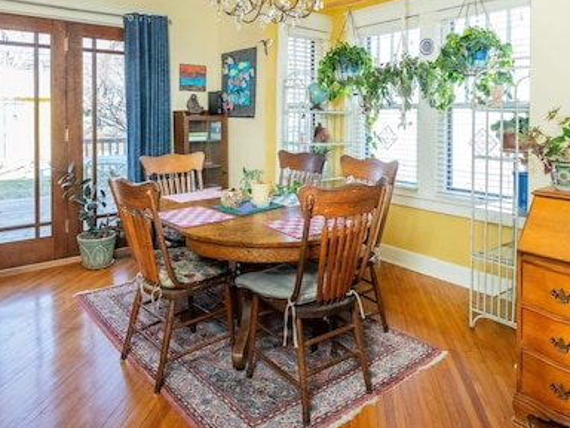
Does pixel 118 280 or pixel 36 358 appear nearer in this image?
pixel 36 358

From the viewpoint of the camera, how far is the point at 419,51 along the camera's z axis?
3.98m

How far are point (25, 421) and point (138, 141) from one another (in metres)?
2.87

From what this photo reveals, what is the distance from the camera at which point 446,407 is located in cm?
230

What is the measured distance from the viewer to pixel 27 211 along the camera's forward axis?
4.23 meters

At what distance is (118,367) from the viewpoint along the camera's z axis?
264 cm

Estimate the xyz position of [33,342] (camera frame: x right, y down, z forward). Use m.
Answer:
(-1.47, 0.74, 2.92)

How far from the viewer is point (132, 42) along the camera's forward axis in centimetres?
443

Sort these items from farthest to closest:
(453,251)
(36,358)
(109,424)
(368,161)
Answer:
(453,251), (368,161), (36,358), (109,424)

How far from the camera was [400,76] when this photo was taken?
387 centimetres

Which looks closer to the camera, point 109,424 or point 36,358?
point 109,424

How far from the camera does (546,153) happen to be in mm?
2365

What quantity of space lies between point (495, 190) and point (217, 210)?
2.11m

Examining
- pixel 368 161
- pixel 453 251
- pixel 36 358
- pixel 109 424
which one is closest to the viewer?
pixel 109 424

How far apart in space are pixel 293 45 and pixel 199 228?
2635 millimetres

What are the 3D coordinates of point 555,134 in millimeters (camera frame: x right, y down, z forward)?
(1351, -399, 2436)

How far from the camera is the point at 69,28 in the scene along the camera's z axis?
4179 millimetres

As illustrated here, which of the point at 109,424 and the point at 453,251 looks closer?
the point at 109,424

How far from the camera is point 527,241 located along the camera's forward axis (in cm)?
210

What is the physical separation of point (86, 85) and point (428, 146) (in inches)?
119

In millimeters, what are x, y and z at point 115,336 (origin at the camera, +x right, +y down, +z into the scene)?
(-1014, 725, 2984)

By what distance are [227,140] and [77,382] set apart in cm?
303

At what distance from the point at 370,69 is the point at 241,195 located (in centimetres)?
174
